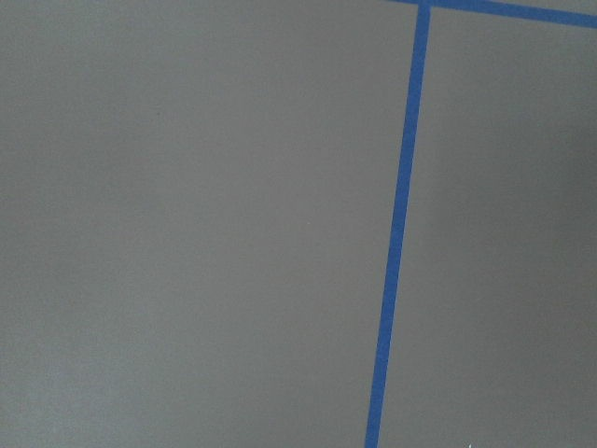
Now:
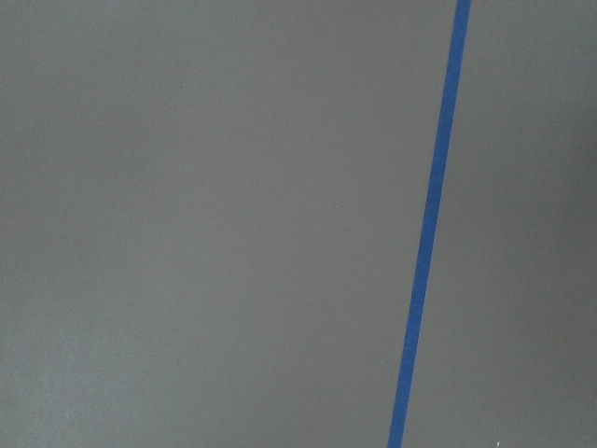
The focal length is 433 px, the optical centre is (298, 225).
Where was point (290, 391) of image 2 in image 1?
[269, 396]
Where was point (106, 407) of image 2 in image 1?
[95, 410]
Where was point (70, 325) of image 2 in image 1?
[62, 332]
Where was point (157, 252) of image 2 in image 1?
[144, 263]
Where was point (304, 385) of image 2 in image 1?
[282, 390]
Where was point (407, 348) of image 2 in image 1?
[379, 355]
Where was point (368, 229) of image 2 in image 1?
[343, 242]
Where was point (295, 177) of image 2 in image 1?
[274, 194]
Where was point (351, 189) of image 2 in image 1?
[326, 205]
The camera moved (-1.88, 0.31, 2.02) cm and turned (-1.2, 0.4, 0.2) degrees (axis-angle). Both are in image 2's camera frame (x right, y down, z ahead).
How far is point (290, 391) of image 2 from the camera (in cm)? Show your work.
Match in image 1: (269, 396)
Lens distortion: small
With the camera's turn undone = (269, 396) rotated by (1.2, -0.4, -0.2) degrees = (267, 386)
Disparity in x = 267 − 290 = -23 px
Pixels from centre = 267 − 298 = -31 px
Depth = (focal length × move right − pixels from centre × move ahead) / disparity = (433 × (-1.88) − (-31) × 2.02) / (-23) = (-814.04 − (-62.62)) / (-23) = -751.42 / (-23) = 32.7 cm
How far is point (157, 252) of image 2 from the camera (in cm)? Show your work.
Match in image 1: (144, 263)
Lens distortion: small
With the camera's turn undone = (144, 263) rotated by (1.2, -0.4, -0.2) degrees = (141, 255)
Disparity in x = 141 − 157 = -16 px
Pixels from centre = 141 − 298 = -157 px
Depth = (focal length × move right − pixels from centre × move ahead) / disparity = (433 × (-1.88) − (-157) × 2.02) / (-16) = (-814.04 − (-317.14)) / (-16) = -496.9 / (-16) = 31.1 cm
